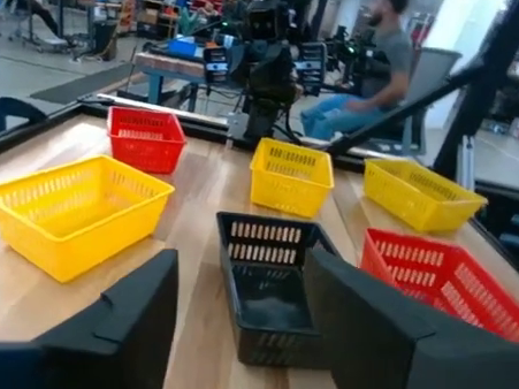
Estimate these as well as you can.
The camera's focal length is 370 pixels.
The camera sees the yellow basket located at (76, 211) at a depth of 43.1 centimeters.
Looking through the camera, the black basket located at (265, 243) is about 39.8 centimeters away.
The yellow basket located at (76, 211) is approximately 16.6 centimeters in width.
